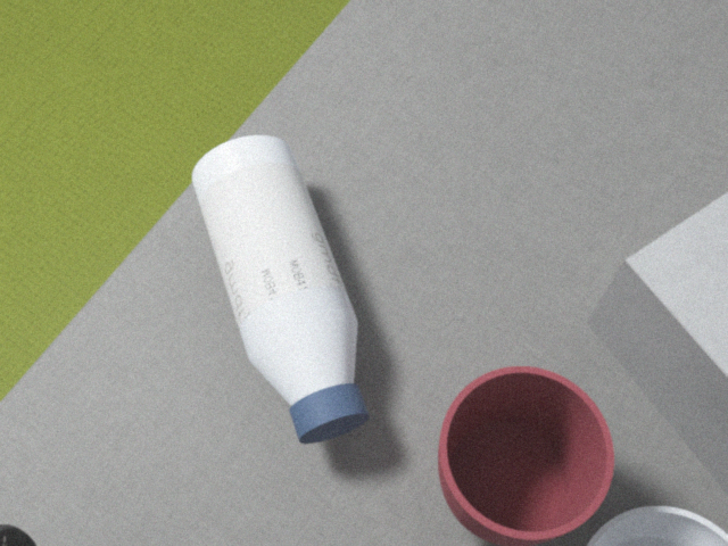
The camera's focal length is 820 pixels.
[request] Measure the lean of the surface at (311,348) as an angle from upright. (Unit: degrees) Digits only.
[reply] 66
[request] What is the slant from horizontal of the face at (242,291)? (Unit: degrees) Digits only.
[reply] 46
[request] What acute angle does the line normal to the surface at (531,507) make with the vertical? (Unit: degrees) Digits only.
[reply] 0
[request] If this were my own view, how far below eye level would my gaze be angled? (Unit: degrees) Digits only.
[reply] 66
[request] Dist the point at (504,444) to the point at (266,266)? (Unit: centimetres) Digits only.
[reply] 12.4
